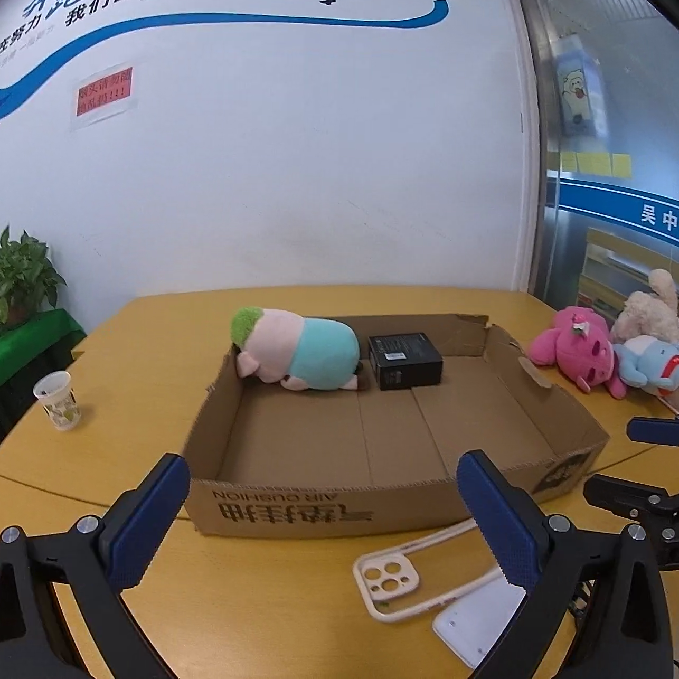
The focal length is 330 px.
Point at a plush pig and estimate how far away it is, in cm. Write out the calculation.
Position in the image: (302, 353)
Opposite edges: (236, 345), (359, 357)
Apparent size = √((359 − 236)² + (357 − 345)²) = 124 px
Physical size ≈ 16.8 cm
Distance = focal length × physical size / apparent size = 330 × 16.8 / 124 = 44.7 cm
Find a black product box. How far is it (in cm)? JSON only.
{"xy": [405, 360], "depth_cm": 45.9}
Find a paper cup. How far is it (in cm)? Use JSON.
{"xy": [53, 389], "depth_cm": 36.8}
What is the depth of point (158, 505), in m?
0.081
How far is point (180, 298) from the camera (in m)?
0.902
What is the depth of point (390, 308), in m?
0.793
